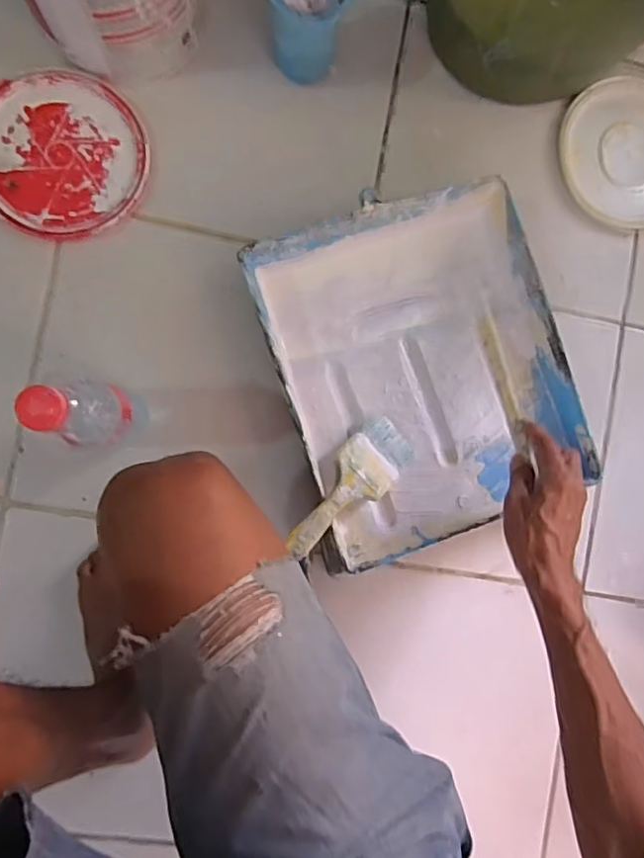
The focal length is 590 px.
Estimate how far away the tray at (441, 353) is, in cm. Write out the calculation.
Opposite edges: (362, 195), (469, 529)
True span ≈ 36.9 cm
Apparent span = √((469 − 362)² + (529 − 195)²) = 351 px
Distance from the camera = focal length × true span ÷ apparent span = 590 × 36.9 ÷ 351 = 62.0 cm
